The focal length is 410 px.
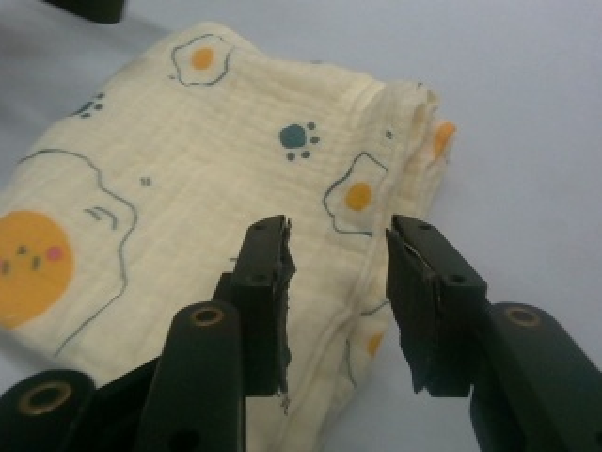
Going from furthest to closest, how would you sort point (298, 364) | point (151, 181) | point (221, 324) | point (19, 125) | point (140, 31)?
point (140, 31), point (19, 125), point (151, 181), point (298, 364), point (221, 324)

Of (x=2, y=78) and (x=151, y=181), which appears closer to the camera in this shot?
(x=151, y=181)

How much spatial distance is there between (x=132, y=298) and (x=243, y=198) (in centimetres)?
5.1

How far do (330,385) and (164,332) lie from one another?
2.01 inches

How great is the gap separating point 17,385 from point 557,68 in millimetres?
246

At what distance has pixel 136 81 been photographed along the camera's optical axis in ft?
0.580

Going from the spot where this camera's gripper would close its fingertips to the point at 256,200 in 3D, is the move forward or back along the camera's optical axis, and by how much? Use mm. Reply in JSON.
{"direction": "forward", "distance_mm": 38}

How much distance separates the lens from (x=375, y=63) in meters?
0.209

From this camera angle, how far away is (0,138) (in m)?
0.192

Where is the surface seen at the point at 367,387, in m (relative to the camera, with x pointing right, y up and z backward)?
(0.022, -0.053, -0.135)

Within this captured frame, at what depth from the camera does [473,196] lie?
0.551 ft

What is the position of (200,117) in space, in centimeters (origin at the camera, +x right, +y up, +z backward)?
(-4.1, 4.5, -16.9)

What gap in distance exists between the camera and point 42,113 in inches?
7.82

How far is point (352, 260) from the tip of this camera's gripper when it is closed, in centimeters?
1.8

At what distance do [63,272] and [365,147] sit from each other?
0.109 meters

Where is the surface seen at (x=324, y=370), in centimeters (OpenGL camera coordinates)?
(0.7, -4.3, -12.1)

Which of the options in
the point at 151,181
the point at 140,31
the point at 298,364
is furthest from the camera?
the point at 140,31

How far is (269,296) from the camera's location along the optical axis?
7.3cm

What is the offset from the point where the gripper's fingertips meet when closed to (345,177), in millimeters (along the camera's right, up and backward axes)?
(6, 24, -35)

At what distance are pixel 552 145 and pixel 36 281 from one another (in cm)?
20.7

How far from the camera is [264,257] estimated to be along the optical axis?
83mm

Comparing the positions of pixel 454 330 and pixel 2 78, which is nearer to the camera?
pixel 454 330

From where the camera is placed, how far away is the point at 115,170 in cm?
15.1

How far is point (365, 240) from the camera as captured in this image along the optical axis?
0.130 metres

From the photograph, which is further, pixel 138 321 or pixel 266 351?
pixel 138 321

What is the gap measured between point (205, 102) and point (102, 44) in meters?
0.099

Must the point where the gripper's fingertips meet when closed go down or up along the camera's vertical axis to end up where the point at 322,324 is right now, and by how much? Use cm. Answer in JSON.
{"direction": "down", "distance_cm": 2.4}
